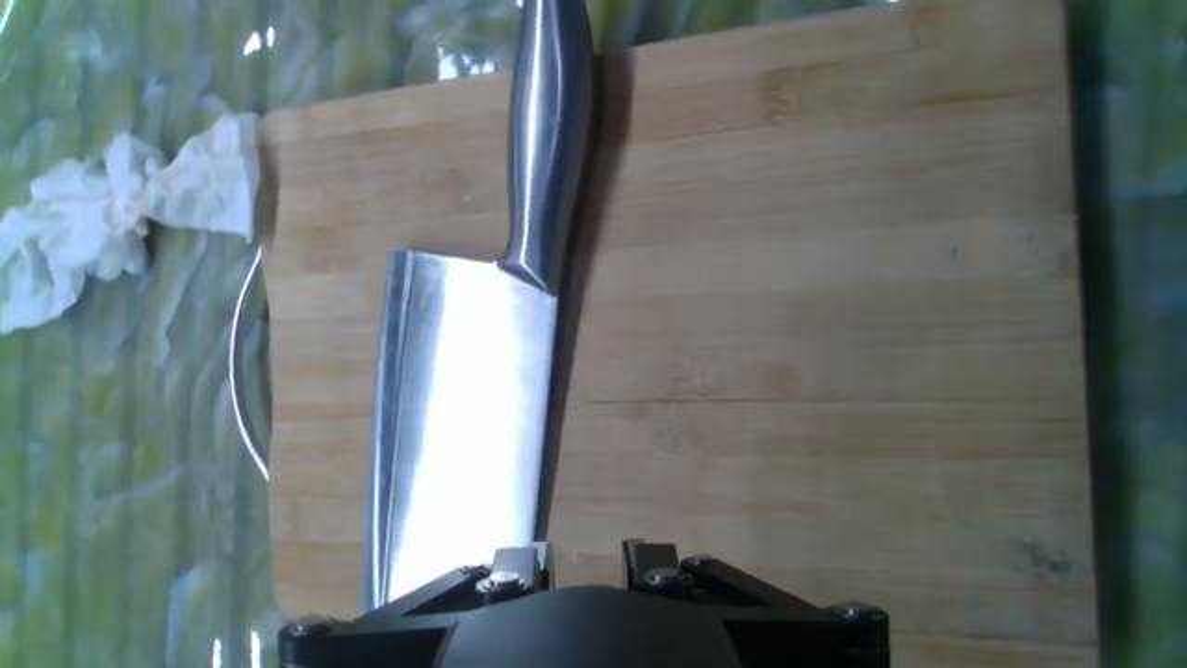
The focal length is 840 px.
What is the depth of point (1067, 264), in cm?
27.4
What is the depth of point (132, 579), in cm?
45.0
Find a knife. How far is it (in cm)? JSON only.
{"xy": [468, 340], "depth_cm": 34.9}
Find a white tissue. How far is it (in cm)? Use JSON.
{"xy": [71, 234], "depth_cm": 44.3}
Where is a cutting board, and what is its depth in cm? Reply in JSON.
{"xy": [822, 429], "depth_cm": 30.2}
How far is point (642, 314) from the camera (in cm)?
32.6
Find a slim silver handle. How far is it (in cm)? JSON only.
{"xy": [553, 56], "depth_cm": 31.7}
